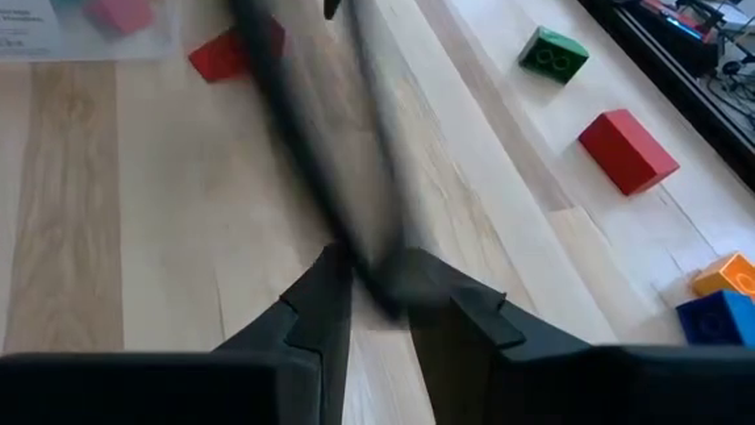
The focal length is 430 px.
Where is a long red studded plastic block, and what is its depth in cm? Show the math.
Position in the image: (637, 162)
Edges: (595, 119), (655, 184)
Size in the image = √((655 − 595)² + (184 − 119)²) = 88 px
Actual size ≈ 6.4 cm
Distance = focal length × actual size ÷ size in the image = 430 × 6.4 ÷ 88 = 31.3 cm
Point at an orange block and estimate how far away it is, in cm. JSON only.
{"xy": [730, 274], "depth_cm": 27.1}
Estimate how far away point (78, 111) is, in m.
0.254
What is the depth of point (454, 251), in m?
0.259
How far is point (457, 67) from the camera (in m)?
0.368
